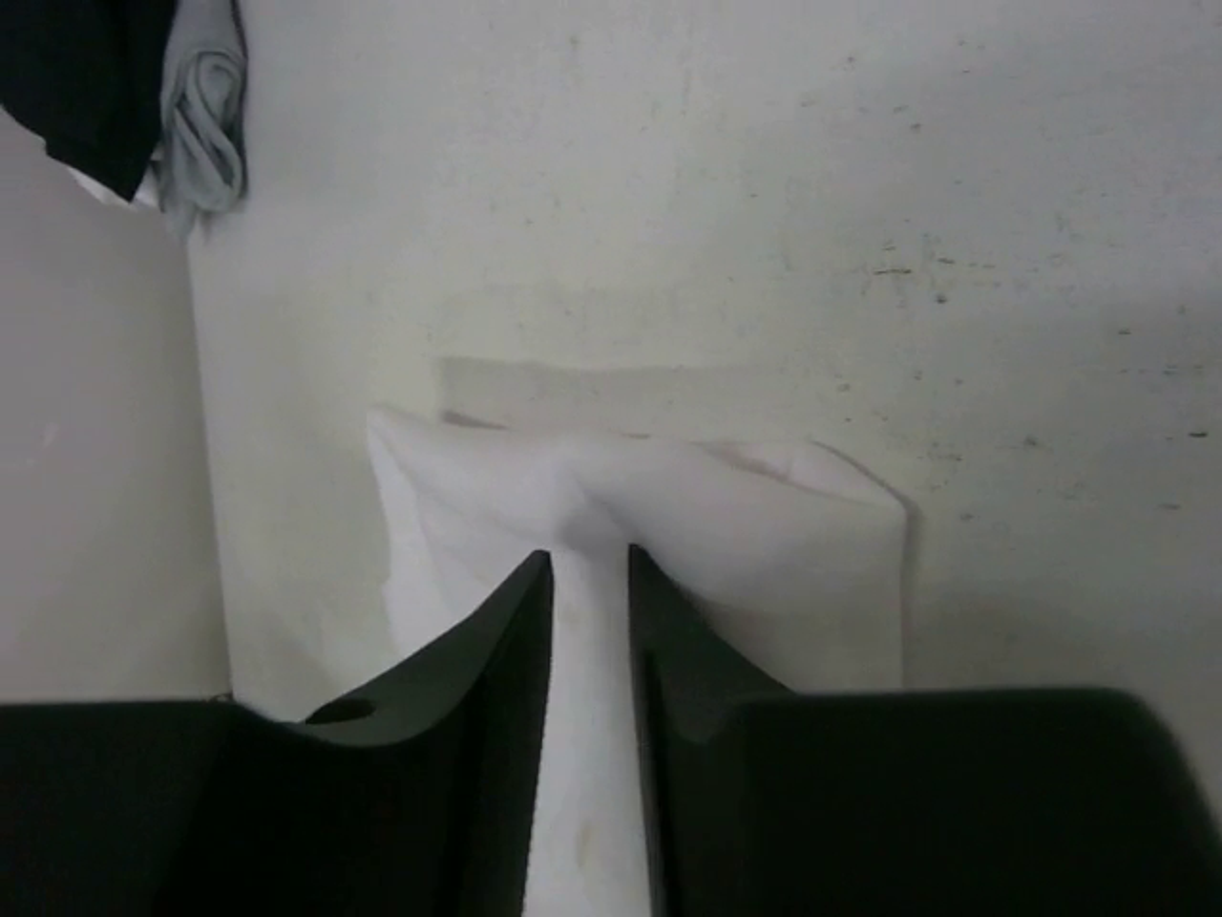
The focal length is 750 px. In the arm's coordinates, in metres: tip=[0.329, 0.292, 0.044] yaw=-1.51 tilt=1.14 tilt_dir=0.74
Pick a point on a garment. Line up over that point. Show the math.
Garment: pixel (79, 58)
Where the gripper would land: (675, 548)
Offset right in the picture ≈ -0.362 m
Offset up in the picture ≈ 0.212 m
Picture right, in the arm's axes = (cos(yaw), sin(yaw)) = (cos(-1.51), sin(-1.51)) = (0.061, -0.998)
Picture up, in the arm's axes = (-sin(yaw), cos(yaw)) = (0.998, 0.061)
Move = offset right × picture right + offset up × picture up = -0.362 × (0.061, -0.998) + 0.212 × (0.998, 0.061) = (0.189, 0.374) m
New position = tip + move = (0.329, 0.292) + (0.189, 0.374) = (0.518, 0.666) m
Length of the move = √(0.189² + 0.374²) = 0.419 m
Already lined up (within 0.02 m)? 0.419 ≥ 0.02, so no
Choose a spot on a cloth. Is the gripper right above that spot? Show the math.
Cloth: pixel (201, 176)
Where the gripper would land: (675, 548)
Offset right in the picture ≈ -0.364 m
Offset up in the picture ≈ 0.162 m
Picture right, in the arm's axes = (cos(yaw), sin(yaw)) = (cos(-1.51), sin(-1.51)) = (0.061, -0.998)
Picture up, in the arm's axes = (-sin(yaw), cos(yaw)) = (0.998, 0.061)
Move = offset right × picture right + offset up × picture up = -0.364 × (0.061, -0.998) + 0.162 × (0.998, 0.061) = (0.139, 0.373) m
New position = tip + move = (0.329, 0.292) + (0.139, 0.373) = (0.468, 0.665) m
Length of the move = √(0.139² + 0.373²) = 0.398 m
Lined up (within 0.02 m)? 0.398 ≥ 0.02, so no
